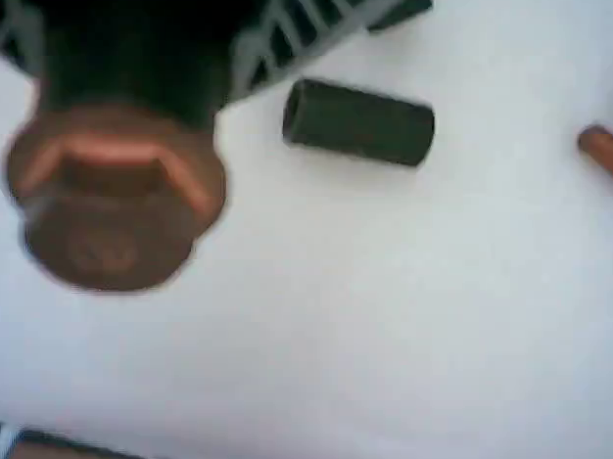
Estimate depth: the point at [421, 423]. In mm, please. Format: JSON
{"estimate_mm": 234}
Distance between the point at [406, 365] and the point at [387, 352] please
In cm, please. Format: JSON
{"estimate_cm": 1.2}
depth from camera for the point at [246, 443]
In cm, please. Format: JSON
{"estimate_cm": 24.7}
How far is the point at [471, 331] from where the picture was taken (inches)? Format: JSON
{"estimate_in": 9.4}
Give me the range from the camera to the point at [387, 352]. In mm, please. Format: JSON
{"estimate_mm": 243}
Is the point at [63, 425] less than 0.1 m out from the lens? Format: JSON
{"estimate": false}
